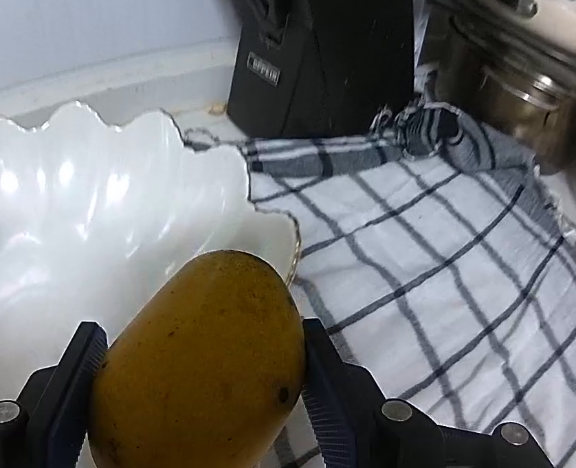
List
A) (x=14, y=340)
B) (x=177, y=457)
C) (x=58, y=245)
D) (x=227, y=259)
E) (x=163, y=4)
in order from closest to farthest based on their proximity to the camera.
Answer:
(x=177, y=457), (x=227, y=259), (x=14, y=340), (x=58, y=245), (x=163, y=4)

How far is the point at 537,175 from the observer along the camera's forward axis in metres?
0.370

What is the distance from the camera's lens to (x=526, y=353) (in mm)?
249

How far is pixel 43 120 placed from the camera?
0.296 meters

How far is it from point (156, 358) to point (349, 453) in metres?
0.046

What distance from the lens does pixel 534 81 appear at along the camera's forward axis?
1.092ft

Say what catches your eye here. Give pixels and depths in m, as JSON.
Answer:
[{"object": "checked cloth", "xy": [468, 281], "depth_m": 0.286}, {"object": "mango", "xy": [196, 381], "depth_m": 0.084}]

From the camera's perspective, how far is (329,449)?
86 mm

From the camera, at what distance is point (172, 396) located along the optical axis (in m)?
0.081

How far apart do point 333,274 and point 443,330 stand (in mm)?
82

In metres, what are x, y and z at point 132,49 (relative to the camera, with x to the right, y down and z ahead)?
(-0.130, -0.162, 0.326)

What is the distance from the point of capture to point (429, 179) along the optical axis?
14.09 inches

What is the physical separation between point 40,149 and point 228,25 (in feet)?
0.702

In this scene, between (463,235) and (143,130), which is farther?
(463,235)

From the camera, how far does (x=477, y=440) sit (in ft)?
0.246

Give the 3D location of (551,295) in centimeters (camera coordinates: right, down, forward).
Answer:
(20.4, 4.7, 27.7)

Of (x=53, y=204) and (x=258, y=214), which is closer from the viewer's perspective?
(x=258, y=214)

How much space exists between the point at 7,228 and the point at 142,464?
233 millimetres
